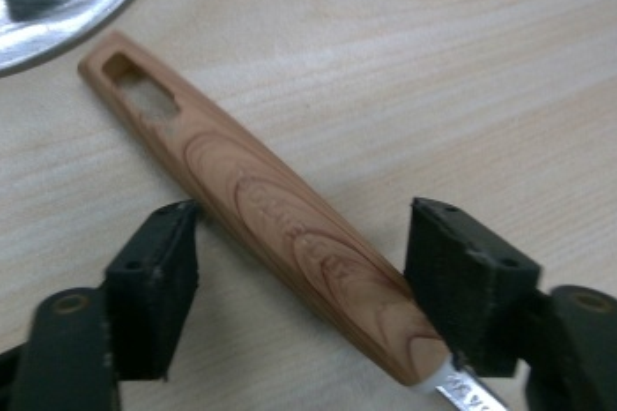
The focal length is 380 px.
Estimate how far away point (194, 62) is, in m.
0.12
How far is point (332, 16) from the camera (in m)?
0.12
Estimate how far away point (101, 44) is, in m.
0.10
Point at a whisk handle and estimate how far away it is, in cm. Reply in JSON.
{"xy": [268, 207], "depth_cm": 9.6}
